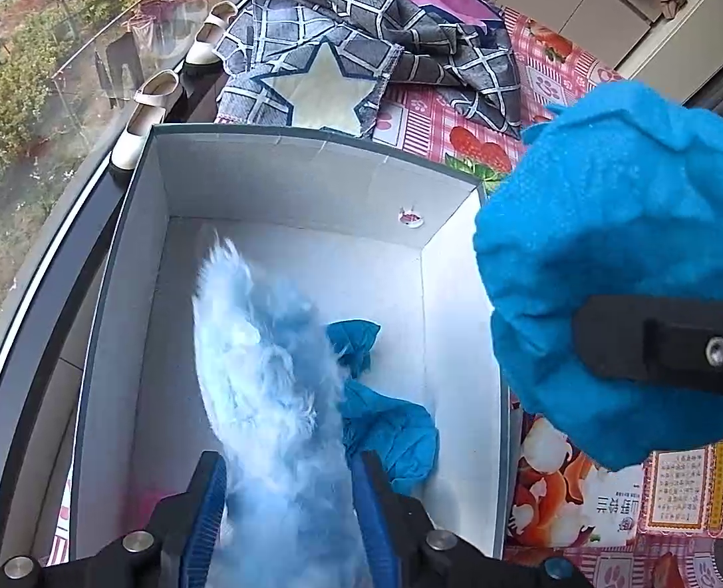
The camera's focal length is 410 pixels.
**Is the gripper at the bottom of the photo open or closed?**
Open

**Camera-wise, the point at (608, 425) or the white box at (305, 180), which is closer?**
point at (608, 425)

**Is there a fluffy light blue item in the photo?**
Yes, there is a fluffy light blue item.

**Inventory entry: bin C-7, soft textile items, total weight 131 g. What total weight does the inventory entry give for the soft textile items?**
131 g

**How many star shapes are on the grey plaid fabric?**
One star

